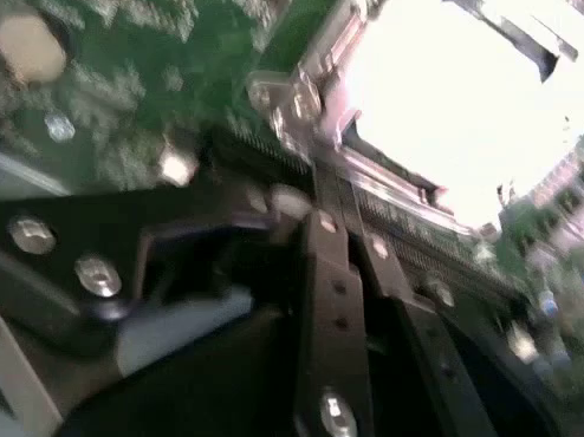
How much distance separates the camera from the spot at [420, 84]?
around 13.6 cm
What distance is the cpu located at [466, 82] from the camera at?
around 13.5 cm
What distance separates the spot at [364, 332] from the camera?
around 8.2 cm
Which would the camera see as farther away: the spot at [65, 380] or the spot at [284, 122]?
the spot at [284, 122]
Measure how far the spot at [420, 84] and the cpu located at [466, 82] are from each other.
around 1.3 cm
